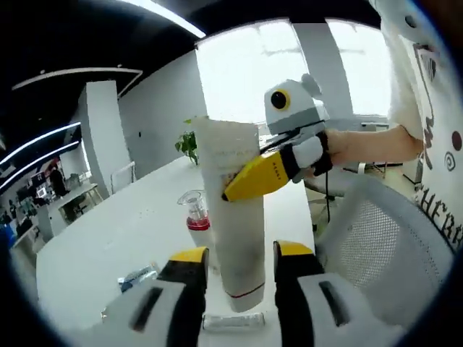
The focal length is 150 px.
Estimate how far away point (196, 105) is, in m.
2.422
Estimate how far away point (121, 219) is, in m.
0.493
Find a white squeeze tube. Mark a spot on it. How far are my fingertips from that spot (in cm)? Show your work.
Where the fingertips would meet: at (231, 231), depth ≈ 12.4 cm
White squeeze tube: at (227, 144), depth ≈ 10.1 cm
Forward = object depth − fingertip depth = 10.1 − 12.4 = -2.3 cm
Right of the fingertips ≈ -0.2 cm
Down from the fingertips ≈ -7.0 cm
Distance = √(forward² + right² + down²) = √((-2.3)² + (-0.2)² + (-7.0)²) = 7.4 cm
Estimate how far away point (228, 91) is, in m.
2.258
